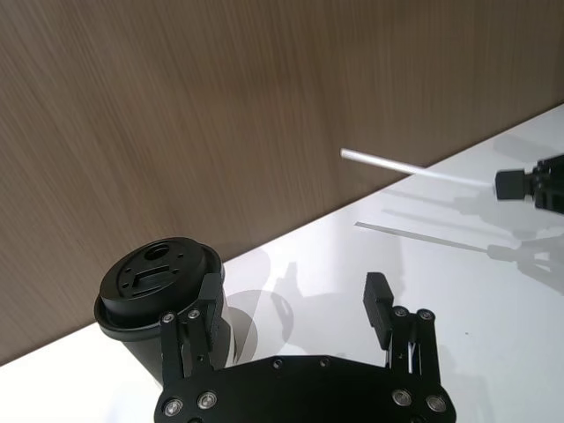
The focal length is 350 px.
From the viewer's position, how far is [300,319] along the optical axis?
0.279 metres

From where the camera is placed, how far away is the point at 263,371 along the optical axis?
0.117 metres

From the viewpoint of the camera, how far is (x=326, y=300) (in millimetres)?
292

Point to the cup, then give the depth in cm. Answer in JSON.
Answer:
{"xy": [159, 280], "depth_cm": 22.0}

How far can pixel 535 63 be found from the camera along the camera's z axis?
52.8 centimetres

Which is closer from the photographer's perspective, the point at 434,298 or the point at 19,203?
the point at 434,298

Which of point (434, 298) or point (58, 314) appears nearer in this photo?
point (434, 298)

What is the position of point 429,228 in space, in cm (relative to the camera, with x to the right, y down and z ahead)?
(15.5, 1.6, 36.0)

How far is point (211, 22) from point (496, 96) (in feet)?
1.444

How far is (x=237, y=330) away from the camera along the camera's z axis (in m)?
0.281

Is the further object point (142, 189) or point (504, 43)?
point (504, 43)

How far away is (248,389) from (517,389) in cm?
18.7

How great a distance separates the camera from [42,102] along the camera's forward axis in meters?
0.279

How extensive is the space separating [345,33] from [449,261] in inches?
10.21

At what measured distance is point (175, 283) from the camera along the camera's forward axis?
0.692 ft

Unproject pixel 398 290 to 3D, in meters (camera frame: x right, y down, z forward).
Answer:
(0.098, 0.064, 0.288)

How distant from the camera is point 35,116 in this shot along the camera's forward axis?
0.921ft
